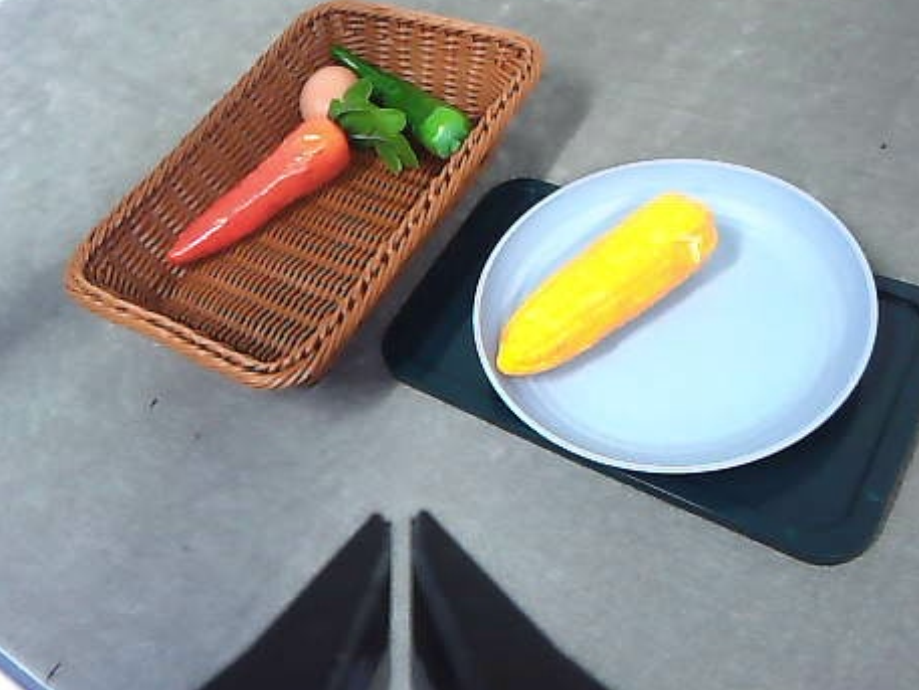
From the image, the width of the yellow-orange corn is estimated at 4.4cm.
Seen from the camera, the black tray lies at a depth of 40.4cm.
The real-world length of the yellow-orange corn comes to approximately 13.7cm.
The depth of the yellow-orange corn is 46.1cm.
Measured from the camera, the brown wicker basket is 56.5cm away.
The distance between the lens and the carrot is 57.0cm.
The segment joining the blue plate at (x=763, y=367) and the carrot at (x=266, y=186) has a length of 30.8cm.
